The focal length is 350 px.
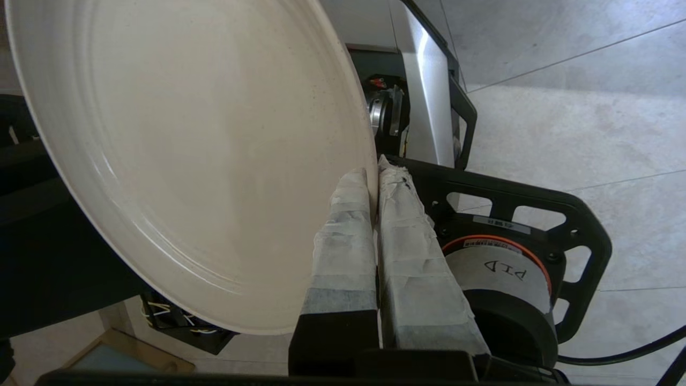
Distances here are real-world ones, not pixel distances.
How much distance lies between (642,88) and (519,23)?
0.309m

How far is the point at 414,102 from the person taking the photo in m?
0.733

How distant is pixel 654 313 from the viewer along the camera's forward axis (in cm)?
97.3

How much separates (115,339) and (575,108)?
2796 millimetres

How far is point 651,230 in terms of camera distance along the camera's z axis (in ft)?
2.904

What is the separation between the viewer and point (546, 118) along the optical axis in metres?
0.869

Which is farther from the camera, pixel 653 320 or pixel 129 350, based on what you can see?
pixel 129 350

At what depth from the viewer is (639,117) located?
79.5cm

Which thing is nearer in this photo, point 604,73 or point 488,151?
point 604,73

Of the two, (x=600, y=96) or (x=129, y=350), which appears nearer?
(x=600, y=96)

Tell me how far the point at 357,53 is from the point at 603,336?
112.4 cm

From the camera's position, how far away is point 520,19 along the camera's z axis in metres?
0.801

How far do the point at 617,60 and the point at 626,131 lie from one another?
0.552ft

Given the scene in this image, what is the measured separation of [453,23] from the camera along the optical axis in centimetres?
85.7

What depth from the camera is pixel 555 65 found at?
0.813m

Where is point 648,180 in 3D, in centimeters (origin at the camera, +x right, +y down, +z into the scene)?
(74.6, -3.4, 84.0)

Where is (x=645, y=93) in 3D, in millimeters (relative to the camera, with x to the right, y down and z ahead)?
(677, -227, 772)

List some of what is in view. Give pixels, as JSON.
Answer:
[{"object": "cream-beige plate", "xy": [187, 155]}]
